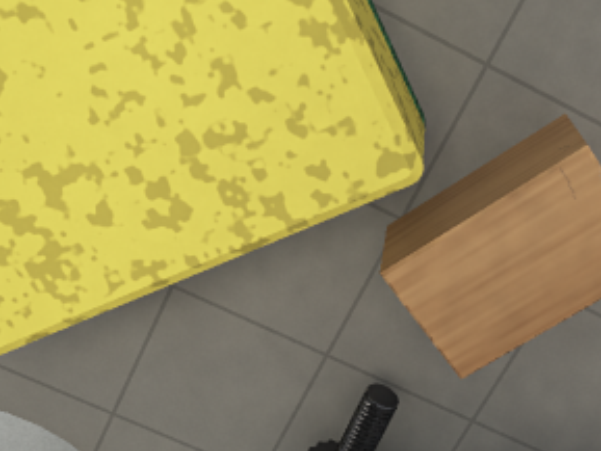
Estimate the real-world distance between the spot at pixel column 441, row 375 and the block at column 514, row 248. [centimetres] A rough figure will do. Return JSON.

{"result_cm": 5}

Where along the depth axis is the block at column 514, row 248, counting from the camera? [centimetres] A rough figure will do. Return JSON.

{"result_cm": 13}

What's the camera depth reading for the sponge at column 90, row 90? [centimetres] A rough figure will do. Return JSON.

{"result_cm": 12}

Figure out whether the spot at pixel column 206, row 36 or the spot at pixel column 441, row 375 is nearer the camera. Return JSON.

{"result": "spot at pixel column 206, row 36"}

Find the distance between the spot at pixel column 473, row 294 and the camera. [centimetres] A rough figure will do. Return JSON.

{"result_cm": 13}

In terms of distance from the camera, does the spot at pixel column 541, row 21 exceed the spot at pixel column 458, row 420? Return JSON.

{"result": false}

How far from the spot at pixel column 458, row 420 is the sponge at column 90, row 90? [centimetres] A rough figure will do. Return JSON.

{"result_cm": 11}

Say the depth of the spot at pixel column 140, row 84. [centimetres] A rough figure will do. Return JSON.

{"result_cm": 12}

